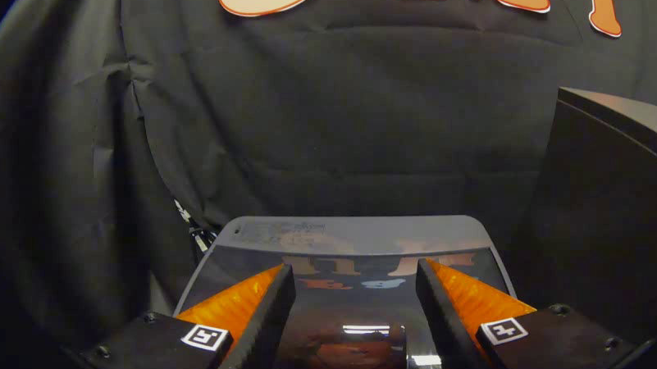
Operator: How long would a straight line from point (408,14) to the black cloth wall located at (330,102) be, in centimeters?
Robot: 28.9 centimeters.
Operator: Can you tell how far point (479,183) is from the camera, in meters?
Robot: 0.638 meters.
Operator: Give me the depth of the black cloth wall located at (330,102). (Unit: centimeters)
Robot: 58.8 centimeters.
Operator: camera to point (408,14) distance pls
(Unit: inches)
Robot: 16.7 inches.
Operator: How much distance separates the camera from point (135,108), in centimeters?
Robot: 56.4 centimeters.
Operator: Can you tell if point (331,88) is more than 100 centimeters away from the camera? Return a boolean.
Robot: False
